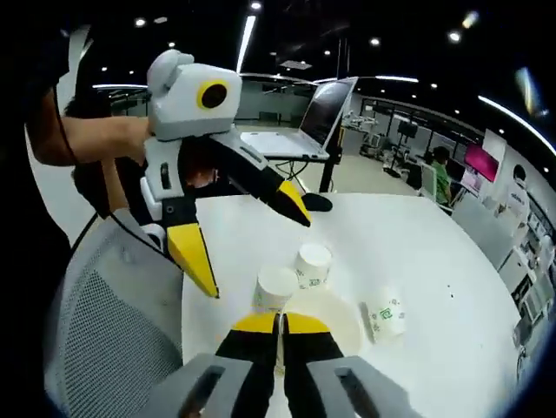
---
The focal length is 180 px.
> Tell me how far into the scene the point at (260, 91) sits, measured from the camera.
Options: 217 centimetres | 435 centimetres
435 centimetres
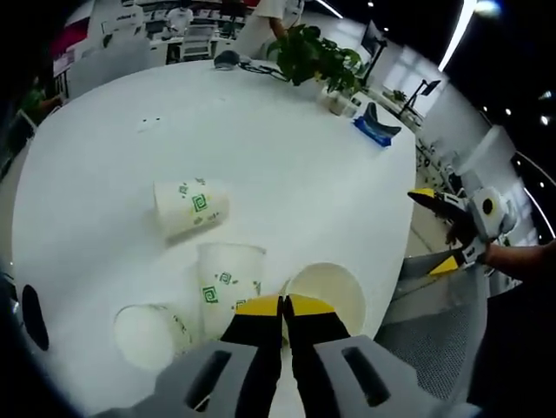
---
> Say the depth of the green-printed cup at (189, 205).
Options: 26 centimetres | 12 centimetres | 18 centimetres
18 centimetres
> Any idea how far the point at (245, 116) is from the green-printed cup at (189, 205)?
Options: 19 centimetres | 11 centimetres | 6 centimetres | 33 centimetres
33 centimetres
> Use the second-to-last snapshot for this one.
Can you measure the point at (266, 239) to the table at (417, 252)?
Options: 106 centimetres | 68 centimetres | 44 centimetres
44 centimetres
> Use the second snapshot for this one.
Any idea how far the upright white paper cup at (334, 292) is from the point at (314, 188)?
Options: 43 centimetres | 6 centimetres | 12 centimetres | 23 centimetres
23 centimetres
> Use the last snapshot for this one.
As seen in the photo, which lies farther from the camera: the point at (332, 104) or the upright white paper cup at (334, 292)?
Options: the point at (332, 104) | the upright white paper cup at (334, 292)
the point at (332, 104)
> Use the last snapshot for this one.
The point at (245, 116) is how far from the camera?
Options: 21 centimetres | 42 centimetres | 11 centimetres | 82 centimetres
42 centimetres
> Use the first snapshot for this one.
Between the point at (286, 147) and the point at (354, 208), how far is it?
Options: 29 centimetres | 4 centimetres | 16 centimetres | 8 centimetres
29 centimetres
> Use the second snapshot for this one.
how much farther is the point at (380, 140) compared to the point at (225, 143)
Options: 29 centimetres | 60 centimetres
29 centimetres
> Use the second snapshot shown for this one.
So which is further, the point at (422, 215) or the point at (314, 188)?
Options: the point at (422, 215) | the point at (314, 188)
the point at (422, 215)
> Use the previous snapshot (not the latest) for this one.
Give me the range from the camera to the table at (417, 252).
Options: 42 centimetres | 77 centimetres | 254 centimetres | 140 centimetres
42 centimetres
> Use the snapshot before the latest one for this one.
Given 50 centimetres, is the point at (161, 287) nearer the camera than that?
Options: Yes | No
Yes
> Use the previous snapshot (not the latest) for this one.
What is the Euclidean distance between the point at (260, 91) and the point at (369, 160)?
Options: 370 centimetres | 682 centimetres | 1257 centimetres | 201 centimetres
370 centimetres
